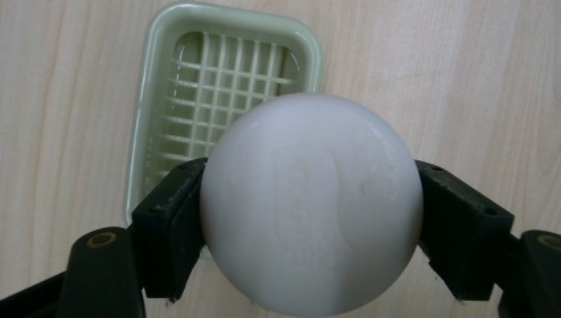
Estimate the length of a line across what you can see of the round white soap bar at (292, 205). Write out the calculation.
Physical size: about 6.0 cm
Edges: (201, 205), (421, 205)
Size in the image = 421 - 201 = 220 px
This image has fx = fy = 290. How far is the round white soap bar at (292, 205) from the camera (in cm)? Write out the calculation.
Distance from the camera = focal length * physical size / size in the image = 290 * 6.0 / 220 = 7.9 cm
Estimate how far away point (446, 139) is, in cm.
17.1
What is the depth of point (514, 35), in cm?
16.8
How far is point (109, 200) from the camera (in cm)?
17.3
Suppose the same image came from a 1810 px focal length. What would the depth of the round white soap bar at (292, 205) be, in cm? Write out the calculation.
Distance from the camera = focal length * physical size / size in the image = 1810 * 6.0 / 220 = 49.4 cm
